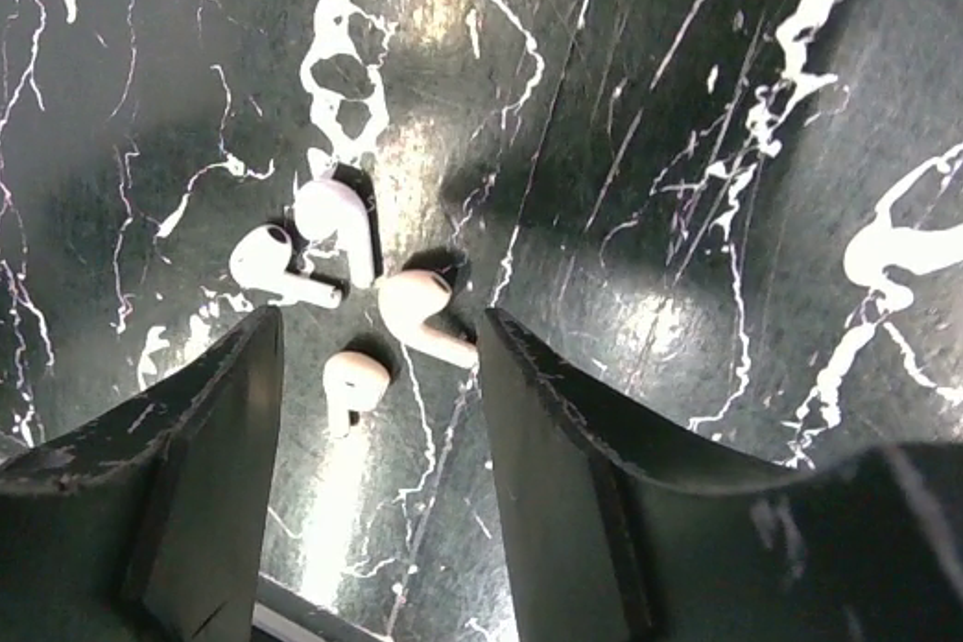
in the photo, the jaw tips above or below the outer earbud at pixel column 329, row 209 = below
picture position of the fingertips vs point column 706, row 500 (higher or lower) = higher
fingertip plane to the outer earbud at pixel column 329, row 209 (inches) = 1.7
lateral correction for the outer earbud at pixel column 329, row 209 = left
